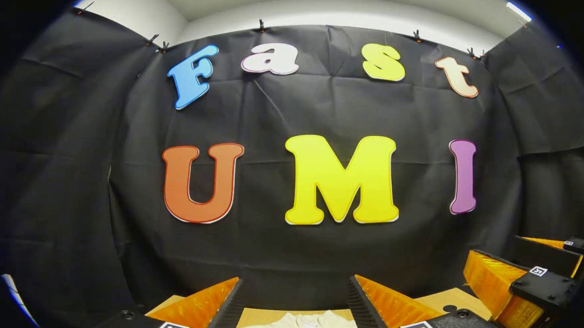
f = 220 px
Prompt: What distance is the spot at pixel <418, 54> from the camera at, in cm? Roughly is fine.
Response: 70 cm

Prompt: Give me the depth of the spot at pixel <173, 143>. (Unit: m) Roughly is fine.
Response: 0.68 m

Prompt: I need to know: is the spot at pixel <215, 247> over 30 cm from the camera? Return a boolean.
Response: True

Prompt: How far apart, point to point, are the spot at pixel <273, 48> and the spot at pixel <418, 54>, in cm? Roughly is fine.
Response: 62 cm

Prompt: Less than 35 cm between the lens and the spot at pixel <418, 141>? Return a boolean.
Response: False

